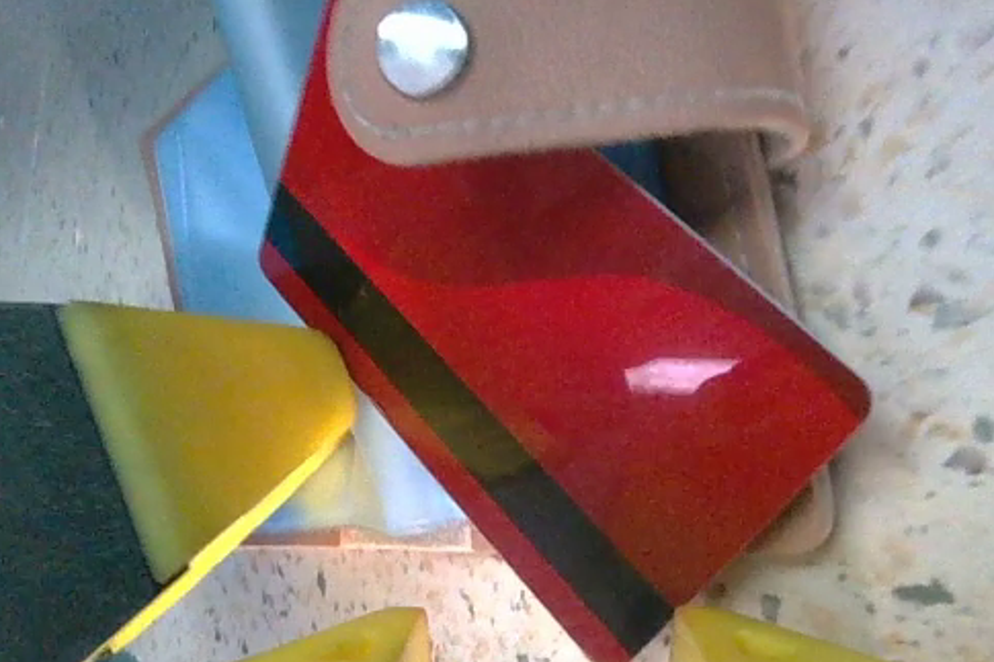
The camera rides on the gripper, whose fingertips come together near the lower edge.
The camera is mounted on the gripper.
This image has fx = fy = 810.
Quick one: lateral offset from the jaws to the red credit card at (613, 404)? Report lengths in mm. Positive means right.
Answer: +7
How much farther forward along the tool axis is the red credit card at (613, 404) than the fingertips? Report lengths in mm.
Answer: 10
In the end effector frame, what up/down move lines me up with the red credit card at (613, 404)? Report lengths in mm. Count up as positive.
Answer: +27
